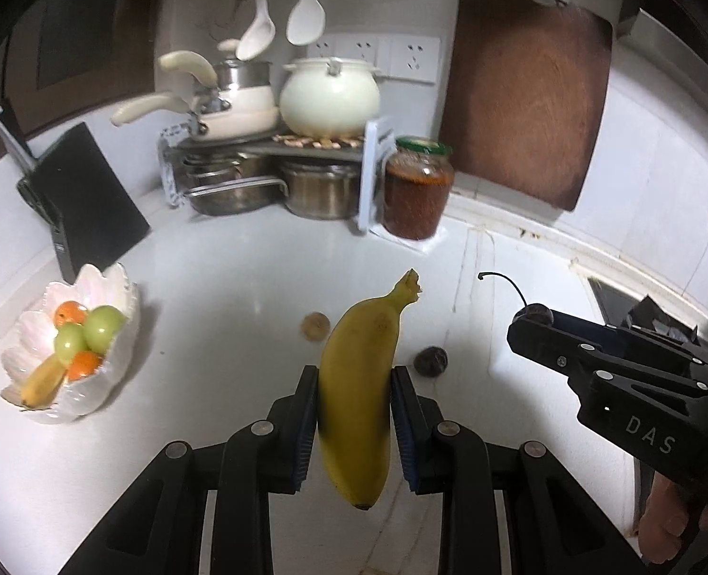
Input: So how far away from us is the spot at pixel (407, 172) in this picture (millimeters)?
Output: about 366 mm
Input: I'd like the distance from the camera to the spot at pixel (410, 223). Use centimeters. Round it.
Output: about 41 cm
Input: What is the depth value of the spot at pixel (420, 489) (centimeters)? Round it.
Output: about 6 cm
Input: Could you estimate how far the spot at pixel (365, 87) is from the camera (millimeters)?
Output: about 353 mm
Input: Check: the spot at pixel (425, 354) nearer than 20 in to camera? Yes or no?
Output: yes
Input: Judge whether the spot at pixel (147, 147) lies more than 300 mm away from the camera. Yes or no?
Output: yes
